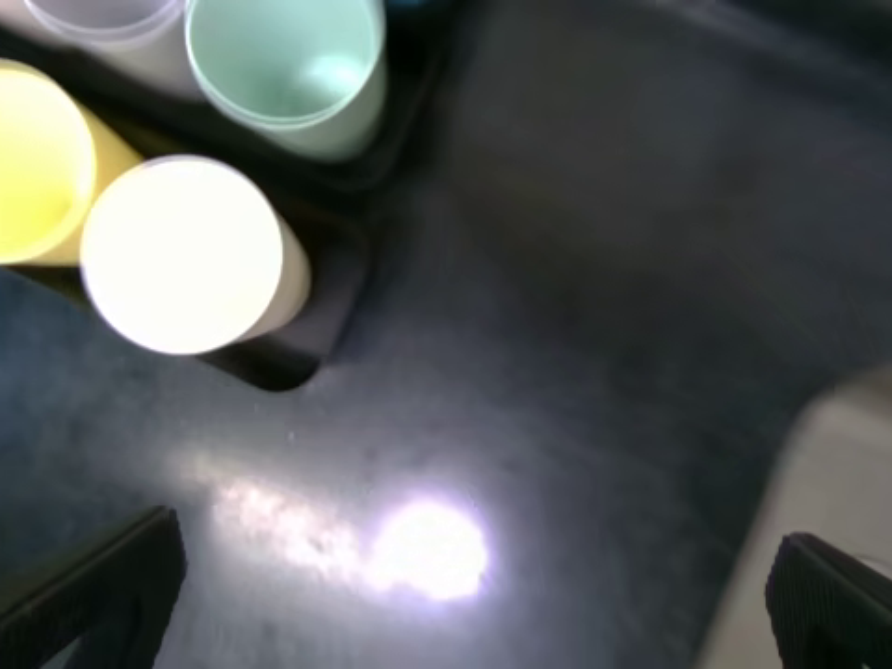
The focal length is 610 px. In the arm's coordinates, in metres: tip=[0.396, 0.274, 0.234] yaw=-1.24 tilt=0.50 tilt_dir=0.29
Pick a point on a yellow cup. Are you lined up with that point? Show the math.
Yellow cup: pixel (8, 157)
Going straight down, the gripper lands at: (469, 399)
Error right in the image ≈ -0.193 m
Error up in the image ≈ 0.103 m
Image right, in the arm's axes = (cos(yaw), sin(yaw)) = (cos(-1.24), sin(-1.24)) = (0.325, -0.946)
Image up, in the arm's axes = (-sin(yaw), cos(yaw)) = (0.946, 0.325)
Move = error right * image right + error up * image up = -0.193 * (0.325, -0.946) + 0.103 * (0.946, 0.325) = (0.035, 0.216) m
Target = tip + move = (0.396, 0.274) + (0.035, 0.216) = (0.431, 0.490) m
Distance to move = sqrt(0.035^2 + 0.216^2) = 0.219 m
Lined up (within 0.02 m)? 0.219 >= 0.02, so no
